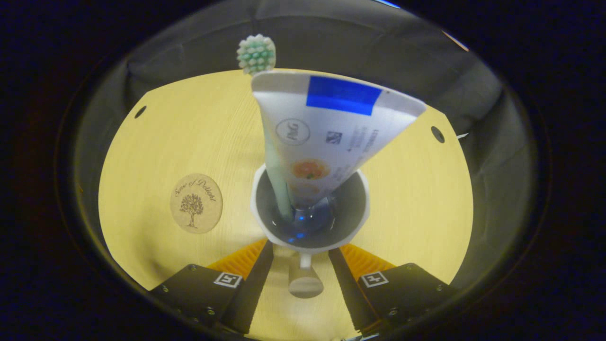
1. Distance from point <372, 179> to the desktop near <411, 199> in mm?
Around 80 mm
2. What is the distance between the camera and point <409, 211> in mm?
Around 186 mm
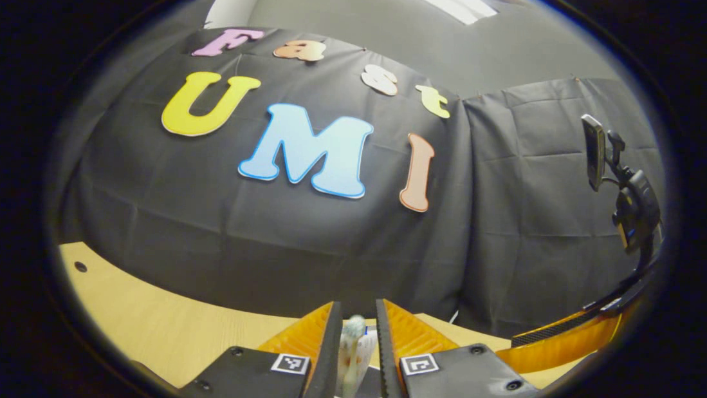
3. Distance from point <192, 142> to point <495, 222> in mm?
Around 1282 mm
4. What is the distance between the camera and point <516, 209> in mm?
Around 719 mm
